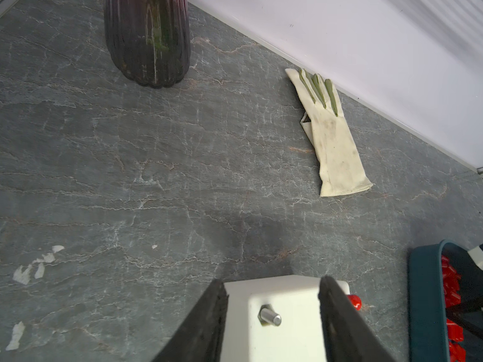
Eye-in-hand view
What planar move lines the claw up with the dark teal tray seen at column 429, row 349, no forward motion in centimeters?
right 24.5 / down 28.8
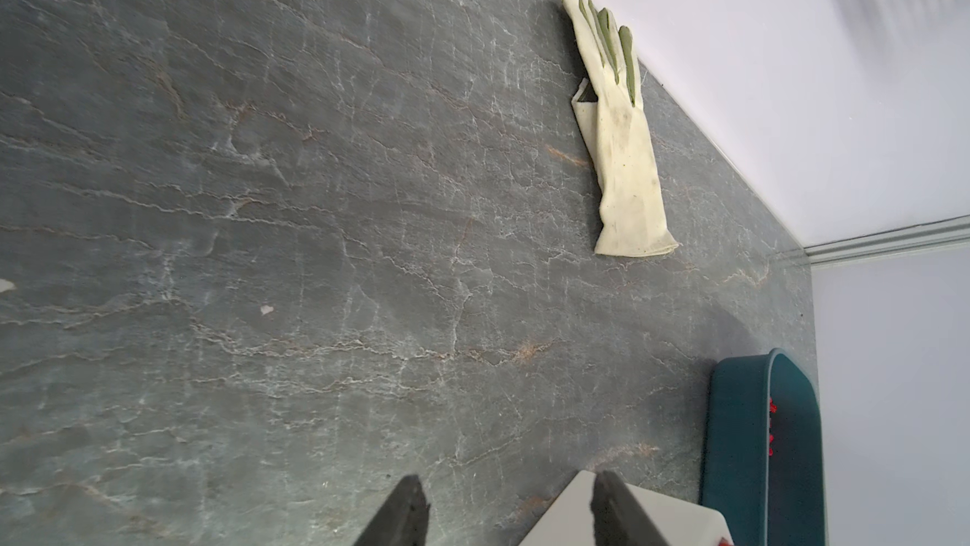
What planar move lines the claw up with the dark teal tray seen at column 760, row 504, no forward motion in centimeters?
right 23.4 / down 23.0
